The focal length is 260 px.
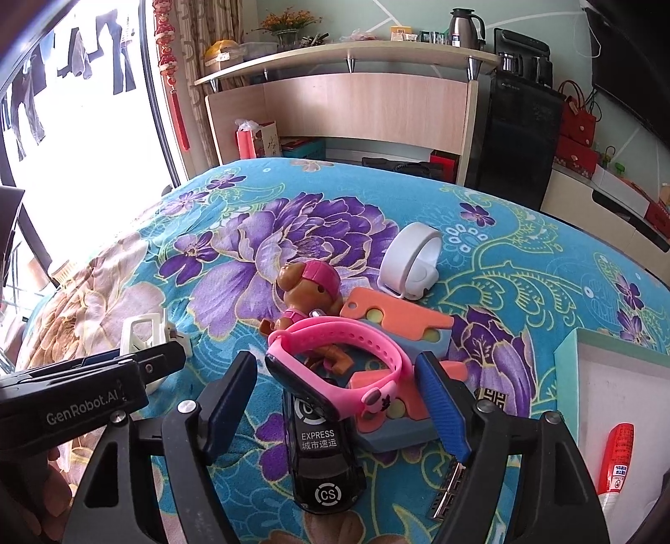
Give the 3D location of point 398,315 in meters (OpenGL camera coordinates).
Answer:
(0.040, -0.017, -0.154)

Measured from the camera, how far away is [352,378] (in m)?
0.121

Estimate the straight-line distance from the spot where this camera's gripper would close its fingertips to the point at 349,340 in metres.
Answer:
0.012

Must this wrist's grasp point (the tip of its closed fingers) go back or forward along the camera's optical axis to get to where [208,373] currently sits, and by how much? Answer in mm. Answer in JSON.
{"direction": "forward", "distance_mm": 19}

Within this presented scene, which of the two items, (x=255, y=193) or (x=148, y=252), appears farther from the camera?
(x=255, y=193)

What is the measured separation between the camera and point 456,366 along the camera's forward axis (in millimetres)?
126

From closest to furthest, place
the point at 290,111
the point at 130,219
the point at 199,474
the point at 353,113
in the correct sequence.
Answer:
1. the point at 199,474
2. the point at 130,219
3. the point at 353,113
4. the point at 290,111

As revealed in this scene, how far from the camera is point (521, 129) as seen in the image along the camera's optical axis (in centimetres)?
70.6

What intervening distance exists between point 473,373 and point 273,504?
14.2cm

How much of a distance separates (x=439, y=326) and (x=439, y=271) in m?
0.071

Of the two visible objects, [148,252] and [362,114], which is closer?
[148,252]

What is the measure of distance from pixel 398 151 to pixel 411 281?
1483mm

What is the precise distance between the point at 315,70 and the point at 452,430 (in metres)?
1.831

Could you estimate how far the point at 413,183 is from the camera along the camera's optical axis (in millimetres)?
314

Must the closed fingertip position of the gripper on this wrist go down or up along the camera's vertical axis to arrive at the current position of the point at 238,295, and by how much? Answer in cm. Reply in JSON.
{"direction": "up", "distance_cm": 3.0}

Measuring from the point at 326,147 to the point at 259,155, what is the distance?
58.0 centimetres

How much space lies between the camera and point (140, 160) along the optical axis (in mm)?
1093

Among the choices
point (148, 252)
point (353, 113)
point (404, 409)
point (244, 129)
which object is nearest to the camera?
point (404, 409)

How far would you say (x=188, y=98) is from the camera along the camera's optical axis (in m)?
0.929

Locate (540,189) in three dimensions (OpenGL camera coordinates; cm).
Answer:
(94.3, 44.8, -82.4)

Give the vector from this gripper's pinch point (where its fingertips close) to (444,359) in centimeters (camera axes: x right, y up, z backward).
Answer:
(6.6, -0.6, -1.1)

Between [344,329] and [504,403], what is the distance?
0.341ft

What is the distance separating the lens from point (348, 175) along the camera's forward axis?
34.1 cm

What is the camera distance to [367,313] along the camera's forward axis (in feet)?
0.518

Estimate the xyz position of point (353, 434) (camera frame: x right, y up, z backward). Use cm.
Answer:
(0.9, -6.7, -10.3)

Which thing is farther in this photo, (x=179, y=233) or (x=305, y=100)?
(x=305, y=100)

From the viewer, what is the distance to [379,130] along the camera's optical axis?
46.91 inches
